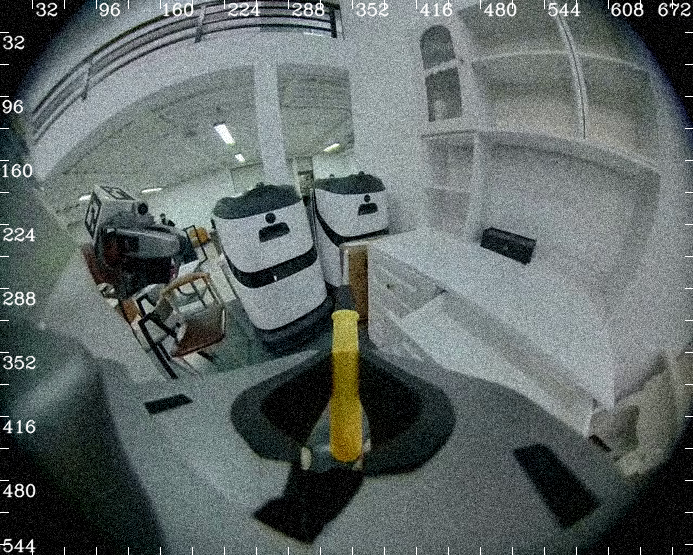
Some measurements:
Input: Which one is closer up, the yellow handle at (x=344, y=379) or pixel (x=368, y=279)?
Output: The nearer to the camera, of the yellow handle at (x=344, y=379) and pixel (x=368, y=279), is the yellow handle at (x=344, y=379).
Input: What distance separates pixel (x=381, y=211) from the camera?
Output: From the viewpoint of this photo, pixel (x=381, y=211) is 43.6 inches away.
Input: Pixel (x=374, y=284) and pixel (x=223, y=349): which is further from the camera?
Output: Between pixel (x=223, y=349) and pixel (x=374, y=284), the one that lies farther from the camera is pixel (x=223, y=349).
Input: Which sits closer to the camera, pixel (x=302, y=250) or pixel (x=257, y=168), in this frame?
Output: Of pixel (x=302, y=250) and pixel (x=257, y=168), the lower depth value goes to pixel (x=302, y=250).
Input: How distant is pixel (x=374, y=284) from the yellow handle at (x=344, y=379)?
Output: The vector from the yellow handle at (x=344, y=379) to pixel (x=374, y=284) has a length of 27.6 inches.
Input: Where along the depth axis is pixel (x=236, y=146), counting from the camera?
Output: Pixel (x=236, y=146) has a depth from the camera of 109.9 inches.
